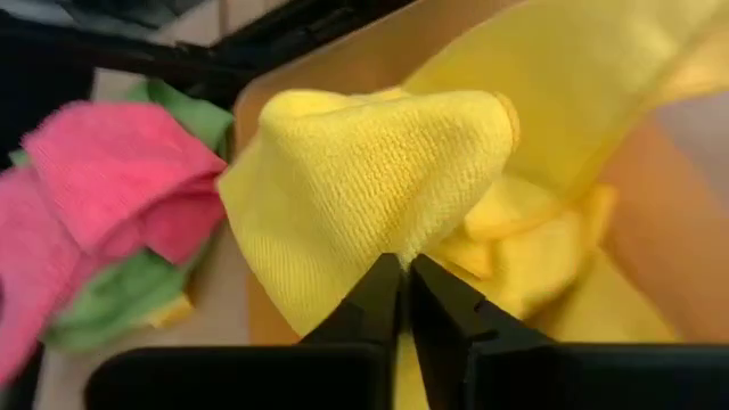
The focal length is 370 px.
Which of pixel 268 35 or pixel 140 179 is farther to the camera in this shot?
pixel 268 35

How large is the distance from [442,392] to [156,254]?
0.266 m

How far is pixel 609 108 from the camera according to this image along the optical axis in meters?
0.148

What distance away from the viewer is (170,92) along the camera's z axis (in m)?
0.326

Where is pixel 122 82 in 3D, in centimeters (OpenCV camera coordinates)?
(-30.7, -15.4, 45.5)

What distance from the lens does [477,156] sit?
0.339 ft

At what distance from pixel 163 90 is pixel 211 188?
0.396ft

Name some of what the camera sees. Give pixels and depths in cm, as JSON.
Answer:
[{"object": "yellow towel", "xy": [376, 181], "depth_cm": 11.2}]

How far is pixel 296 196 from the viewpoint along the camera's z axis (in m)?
0.126

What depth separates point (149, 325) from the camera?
28.8 centimetres

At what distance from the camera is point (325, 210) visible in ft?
0.384

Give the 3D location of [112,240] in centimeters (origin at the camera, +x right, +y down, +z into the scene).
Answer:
(-18.4, 2.4, 26.2)

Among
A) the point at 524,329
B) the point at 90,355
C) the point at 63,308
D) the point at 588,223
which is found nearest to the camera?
the point at 524,329

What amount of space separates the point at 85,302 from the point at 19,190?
0.106 m

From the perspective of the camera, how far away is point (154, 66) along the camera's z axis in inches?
11.64

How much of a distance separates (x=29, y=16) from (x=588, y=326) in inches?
16.19

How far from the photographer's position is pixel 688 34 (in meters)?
0.133

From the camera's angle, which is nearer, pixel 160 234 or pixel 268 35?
pixel 160 234
